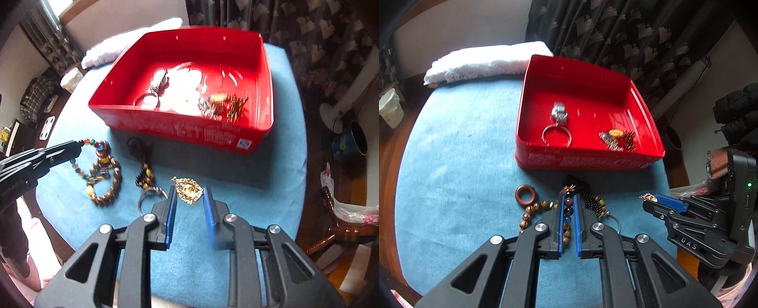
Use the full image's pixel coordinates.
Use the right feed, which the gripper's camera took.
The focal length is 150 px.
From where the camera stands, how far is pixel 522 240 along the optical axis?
2.56 inches

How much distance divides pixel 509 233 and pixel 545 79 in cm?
32.4

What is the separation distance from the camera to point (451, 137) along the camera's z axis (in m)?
0.19

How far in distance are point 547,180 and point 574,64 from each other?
0.26 meters

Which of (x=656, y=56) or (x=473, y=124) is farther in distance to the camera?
(x=656, y=56)

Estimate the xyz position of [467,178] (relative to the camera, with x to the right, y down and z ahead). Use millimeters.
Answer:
(-149, 25, 175)

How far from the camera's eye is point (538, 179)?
0.21 m

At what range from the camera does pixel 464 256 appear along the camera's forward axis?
12.8cm

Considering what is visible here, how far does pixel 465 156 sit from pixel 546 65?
0.25 m

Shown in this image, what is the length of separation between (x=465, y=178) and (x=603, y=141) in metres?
0.25

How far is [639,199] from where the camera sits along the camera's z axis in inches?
9.86

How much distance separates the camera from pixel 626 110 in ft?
1.12

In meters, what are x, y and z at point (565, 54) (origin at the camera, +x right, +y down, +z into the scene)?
(-0.015, -0.640, 0.698)

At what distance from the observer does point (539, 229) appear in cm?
7.5

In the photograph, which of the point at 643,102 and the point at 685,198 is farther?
the point at 643,102

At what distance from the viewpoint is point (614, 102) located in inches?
13.93

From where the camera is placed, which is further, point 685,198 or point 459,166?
point 459,166
